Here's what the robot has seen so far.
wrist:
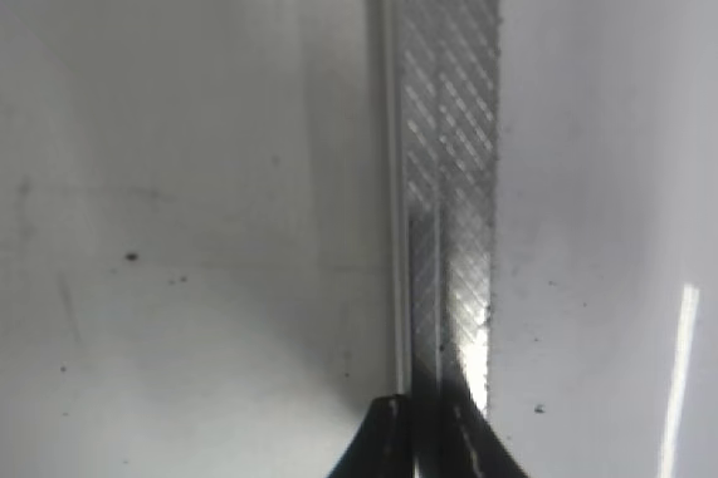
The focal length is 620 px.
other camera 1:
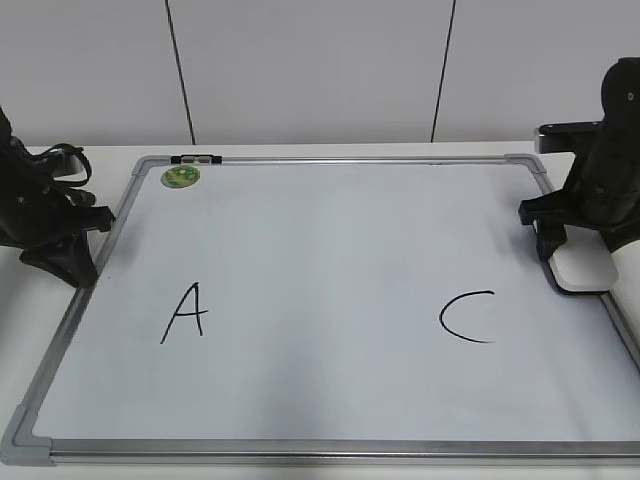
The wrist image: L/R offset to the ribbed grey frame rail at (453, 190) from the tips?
right 6 mm
